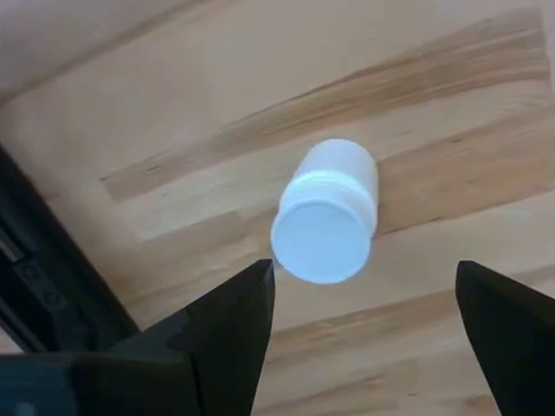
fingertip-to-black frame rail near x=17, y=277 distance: 10 inches
